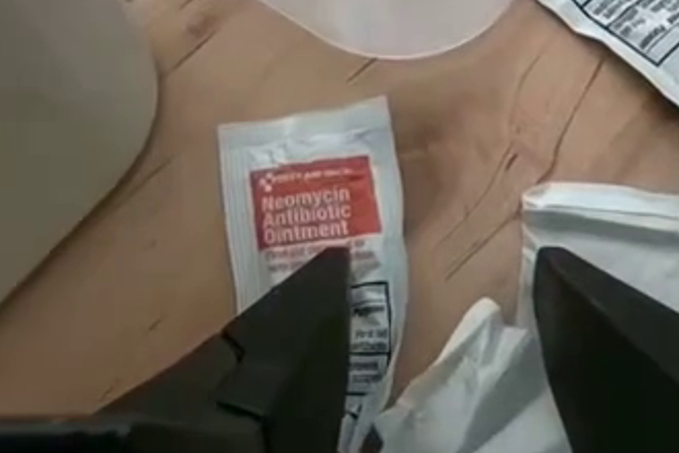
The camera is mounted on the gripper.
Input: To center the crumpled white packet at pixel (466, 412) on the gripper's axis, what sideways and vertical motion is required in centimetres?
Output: Jog 0.2 cm to the right and 1.3 cm down.
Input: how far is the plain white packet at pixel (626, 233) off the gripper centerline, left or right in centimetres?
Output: Best guess: 3.0 cm to the right.
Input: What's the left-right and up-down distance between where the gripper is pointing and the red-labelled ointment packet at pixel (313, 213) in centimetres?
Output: 2.2 cm to the left and 0.9 cm up should do it.
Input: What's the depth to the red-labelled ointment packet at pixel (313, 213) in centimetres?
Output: I'd estimate 11.4 cm.
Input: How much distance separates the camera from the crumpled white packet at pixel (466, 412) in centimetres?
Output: Maybe 10.0 cm.
